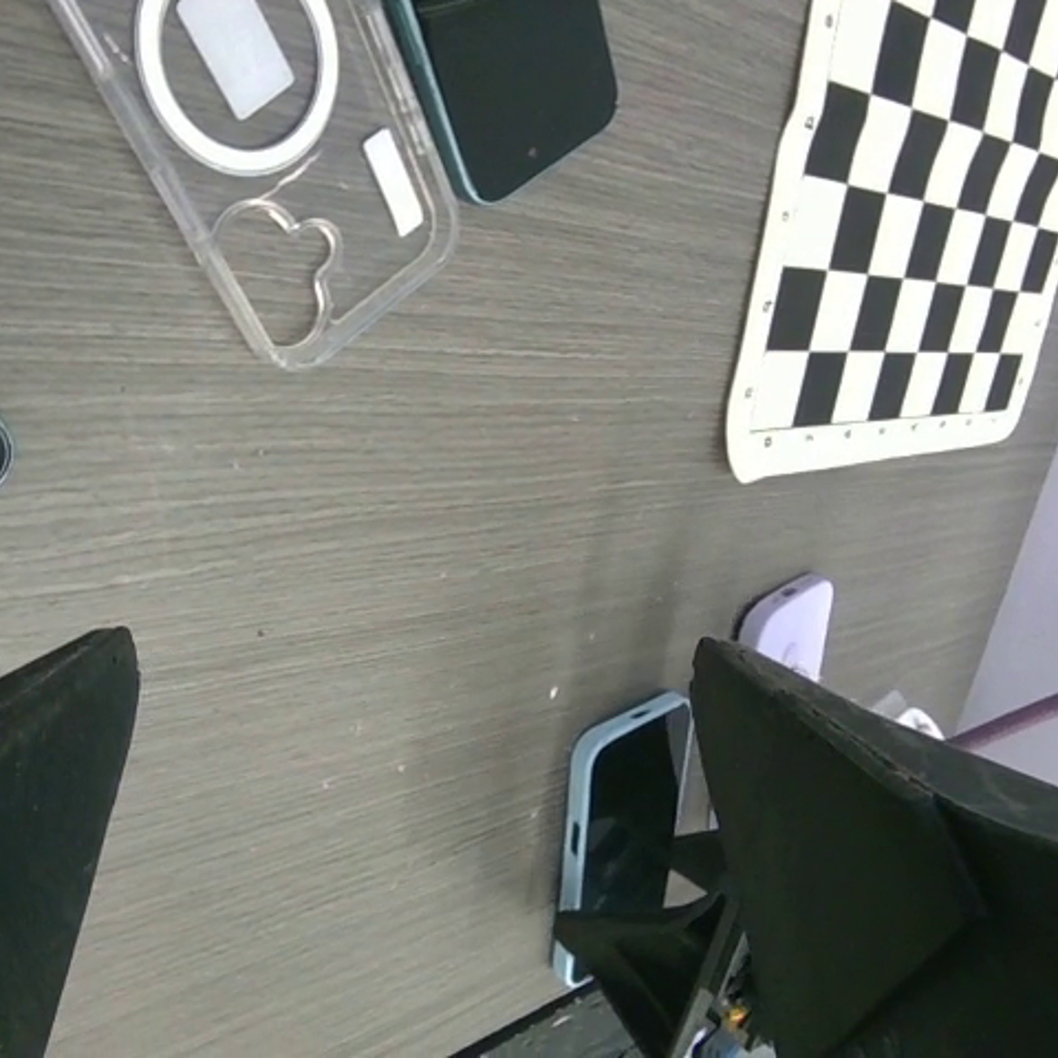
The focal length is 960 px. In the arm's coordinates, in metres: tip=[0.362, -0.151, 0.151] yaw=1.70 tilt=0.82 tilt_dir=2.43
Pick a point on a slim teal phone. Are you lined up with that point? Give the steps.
Slim teal phone: pixel (508, 56)
Going straight down, the gripper lands at: (92, 459)
Gap right in the picture ~ 0.130 m
Gap up in the picture ~ 0.102 m
Picture right, in the arm's axes = (cos(yaw), sin(yaw)) = (cos(1.70), sin(1.70)) = (-0.129, 0.992)
Picture up, in the arm's axes = (-sin(yaw), cos(yaw)) = (-0.992, -0.129)
Move = gap right * picture right + gap up * picture up = 0.130 * (-0.129, 0.992) + 0.102 * (-0.992, -0.129) = (-0.118, 0.116) m
New position = tip + move = (0.362, -0.151) + (-0.118, 0.116) = (0.244, -0.035) m
Length of the move = sqrt((-0.118)**2 + 0.116**2) = 0.165 m
Lined up (within 0.02 m)? 0.165 >= 0.02, so no
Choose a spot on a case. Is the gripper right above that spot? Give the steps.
Case: pixel (287, 155)
Going straight down, the gripper lands at: (92, 459)
Gap right in the picture ~ 0.059 m
Gap up in the picture ~ 0.074 m
Picture right, in the arm's axes = (cos(yaw), sin(yaw)) = (cos(1.70), sin(1.70)) = (-0.129, 0.992)
Picture up, in the arm's axes = (-sin(yaw), cos(yaw)) = (-0.992, -0.129)
Move = gap right * picture right + gap up * picture up = 0.059 * (-0.129, 0.992) + 0.074 * (-0.992, -0.129) = (-0.081, 0.049) m
New position = tip + move = (0.362, -0.151) + (-0.081, 0.049) = (0.281, -0.102) m
Length of the move = sqrt((-0.081)**2 + 0.049**2) = 0.095 m
Lined up (within 0.02 m)? 0.095 >= 0.02, so no
